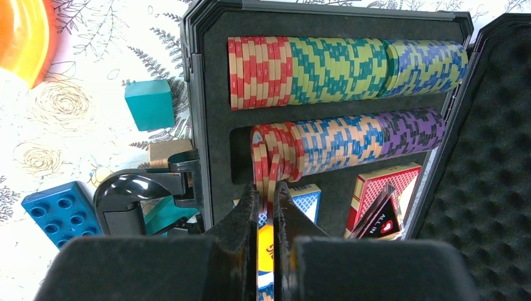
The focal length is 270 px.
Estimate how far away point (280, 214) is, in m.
0.096
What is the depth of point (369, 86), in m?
0.168
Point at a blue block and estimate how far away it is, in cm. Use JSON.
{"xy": [148, 94], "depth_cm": 15.3}
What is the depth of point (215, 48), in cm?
13.9
